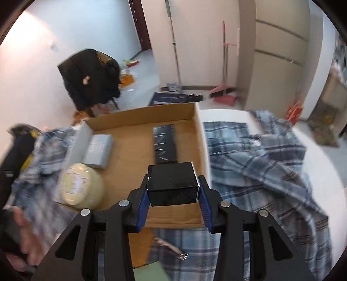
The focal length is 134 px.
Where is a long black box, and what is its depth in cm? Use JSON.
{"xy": [165, 143], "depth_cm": 20.1}
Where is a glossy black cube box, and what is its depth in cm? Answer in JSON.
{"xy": [172, 184], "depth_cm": 10.1}
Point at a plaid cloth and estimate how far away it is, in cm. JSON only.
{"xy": [260, 162], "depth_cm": 15.5}
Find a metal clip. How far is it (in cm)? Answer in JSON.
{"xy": [173, 248], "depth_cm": 13.1}
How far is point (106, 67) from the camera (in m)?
1.007
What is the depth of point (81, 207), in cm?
14.2
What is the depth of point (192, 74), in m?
1.371
